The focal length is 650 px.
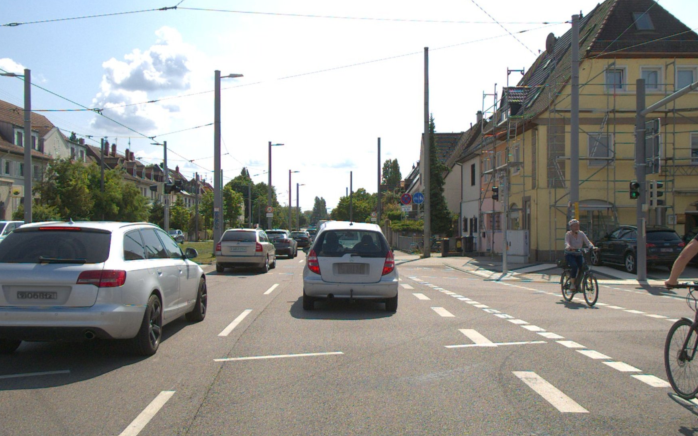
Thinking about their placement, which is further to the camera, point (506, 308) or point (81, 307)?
point (506, 308)

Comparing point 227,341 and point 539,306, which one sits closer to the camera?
point 227,341

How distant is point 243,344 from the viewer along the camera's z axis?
313 inches

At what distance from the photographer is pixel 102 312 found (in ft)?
19.9

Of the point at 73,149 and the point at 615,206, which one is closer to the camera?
the point at 615,206

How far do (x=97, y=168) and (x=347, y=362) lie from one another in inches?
2795

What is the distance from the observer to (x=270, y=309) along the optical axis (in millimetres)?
11453

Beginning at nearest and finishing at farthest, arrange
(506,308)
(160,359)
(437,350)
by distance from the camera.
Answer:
(160,359)
(437,350)
(506,308)

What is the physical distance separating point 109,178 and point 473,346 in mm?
69549

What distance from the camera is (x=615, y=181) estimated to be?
28902 millimetres

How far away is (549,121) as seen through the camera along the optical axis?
29187 mm

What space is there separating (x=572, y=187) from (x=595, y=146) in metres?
2.36

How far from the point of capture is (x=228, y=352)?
7466mm

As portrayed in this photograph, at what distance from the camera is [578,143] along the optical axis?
78.8 ft

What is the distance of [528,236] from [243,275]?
14.0 metres

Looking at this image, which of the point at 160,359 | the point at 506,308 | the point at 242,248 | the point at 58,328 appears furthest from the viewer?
the point at 242,248

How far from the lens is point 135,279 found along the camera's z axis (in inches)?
267

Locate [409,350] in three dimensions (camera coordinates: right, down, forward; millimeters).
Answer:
(733, 1528, 7852)

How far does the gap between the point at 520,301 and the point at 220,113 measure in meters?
21.6

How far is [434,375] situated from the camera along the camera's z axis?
6535mm

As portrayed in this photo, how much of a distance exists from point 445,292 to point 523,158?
18175mm

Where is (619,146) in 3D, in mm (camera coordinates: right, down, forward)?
(12174, -3073, 29330)

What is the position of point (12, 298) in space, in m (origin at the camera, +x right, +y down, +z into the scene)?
(-3.13, 0.71, 6.00)
